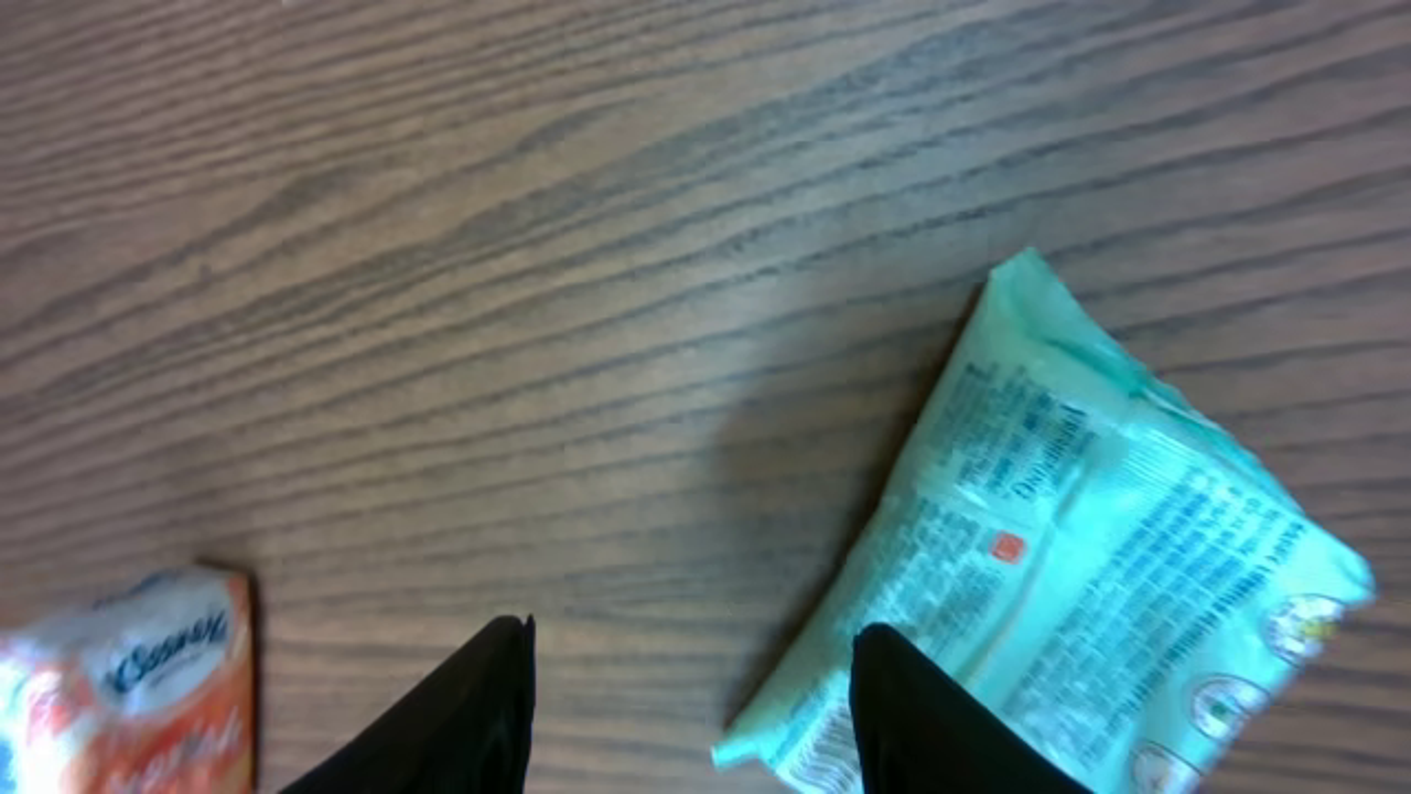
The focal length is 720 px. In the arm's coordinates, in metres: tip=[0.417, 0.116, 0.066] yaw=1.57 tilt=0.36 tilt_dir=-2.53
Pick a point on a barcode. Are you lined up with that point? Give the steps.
Barcode: at (825, 746)
Where the gripper would land: (767, 503)
Gap right in the picture ≈ 0.015 m
Gap up in the picture ≈ -0.047 m
Picture right, in the arm's axes = (cos(yaw), sin(yaw)) = (cos(1.57), sin(1.57)) = (0.001, 1.000)
Picture up, in the arm's axes = (-sin(yaw), cos(yaw)) = (-1.000, 0.001)
Move = gap right × picture right + gap up × picture up = 0.015 × (0.001, 1.000) + (-0.047) × (-1.000, 0.001) = (0.047, 0.015) m
Target = tip + move = (0.417, 0.116) + (0.047, 0.015) = (0.464, 0.131) m
Length of the move = √(0.047² + 0.015²) = 0.049 m
Lined up (within 0.02 m)? 0.049 ≥ 0.02, so no
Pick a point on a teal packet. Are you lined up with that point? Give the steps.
Teal packet: at (1094, 561)
Where the gripper would land: (767, 503)
Gap right in the picture ≈ 0.060 m
Gap up in the picture ≈ 0.003 m
Picture right, in the arm's axes = (cos(yaw), sin(yaw)) = (cos(1.57), sin(1.57)) = (0.001, 1.000)
Picture up, in the arm's axes = (-sin(yaw), cos(yaw)) = (-1.000, 0.001)
Move = gap right × picture right + gap up × picture up = 0.060 × (0.001, 1.000) + 0.003 × (-1.000, 0.001) = (-0.003, 0.060) m
Target = tip + move = (0.417, 0.116) + (-0.003, 0.060) = (0.414, 0.176) m
Length of the move = √((-0.003)² + 0.060²) = 0.060 m
Lined up (within 0.02 m)? 0.060 ≥ 0.02, so no
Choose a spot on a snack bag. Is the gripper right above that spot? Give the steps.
Snack bag: at (124, 673)
Where the gripper would land: (767, 503)
Gap right in the picture ≈ -0.149 m
Gap up in the picture ≈ -0.043 m
Picture right, in the arm's axes = (cos(yaw), sin(yaw)) = (cos(1.57), sin(1.57)) = (0.001, 1.000)
Picture up, in the arm's axes = (-sin(yaw), cos(yaw)) = (-1.000, 0.001)
Move = gap right × picture right + gap up × picture up = -0.149 × (0.001, 1.000) + (-0.043) × (-1.000, 0.001) = (0.043, -0.149) m
Target = tip + move = (0.417, 0.116) + (0.043, -0.149) = (0.460, -0.033) m
Length of the move = √(0.043² + (-0.149)²) = 0.155 m
Lined up (within 0.02 m)? 0.155 ≥ 0.02, so no
